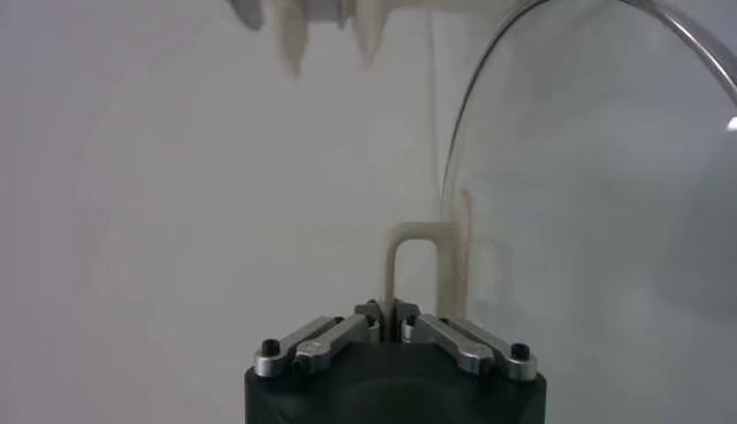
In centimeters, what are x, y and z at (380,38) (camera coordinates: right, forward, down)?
(0.7, 25.5, -11.8)

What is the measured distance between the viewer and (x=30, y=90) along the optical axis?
1.743ft

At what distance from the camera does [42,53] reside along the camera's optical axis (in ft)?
1.728

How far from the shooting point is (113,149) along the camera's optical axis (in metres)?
0.550

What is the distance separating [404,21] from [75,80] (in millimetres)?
482

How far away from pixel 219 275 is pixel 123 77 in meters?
0.318

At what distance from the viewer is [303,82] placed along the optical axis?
557 mm

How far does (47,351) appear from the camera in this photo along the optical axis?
1.894 feet

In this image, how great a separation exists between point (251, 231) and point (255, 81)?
221 mm

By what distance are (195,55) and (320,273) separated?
14.50 inches

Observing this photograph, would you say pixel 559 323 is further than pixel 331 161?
No

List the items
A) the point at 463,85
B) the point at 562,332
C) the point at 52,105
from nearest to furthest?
the point at 562,332 < the point at 463,85 < the point at 52,105

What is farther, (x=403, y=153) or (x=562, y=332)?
(x=403, y=153)

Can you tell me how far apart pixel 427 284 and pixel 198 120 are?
1.387 feet

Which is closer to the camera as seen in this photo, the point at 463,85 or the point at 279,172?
the point at 463,85

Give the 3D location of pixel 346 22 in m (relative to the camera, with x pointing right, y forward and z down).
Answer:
(-0.018, 0.271, -0.137)

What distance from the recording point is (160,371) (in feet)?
1.940

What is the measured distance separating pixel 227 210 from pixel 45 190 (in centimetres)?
26.4

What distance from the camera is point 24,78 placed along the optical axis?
529 millimetres

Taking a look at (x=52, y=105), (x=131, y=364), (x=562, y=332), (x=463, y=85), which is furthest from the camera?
(x=131, y=364)

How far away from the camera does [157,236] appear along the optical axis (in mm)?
568

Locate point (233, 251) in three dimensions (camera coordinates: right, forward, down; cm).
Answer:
(-21.0, 57.8, 5.8)

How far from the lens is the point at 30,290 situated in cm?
56.6
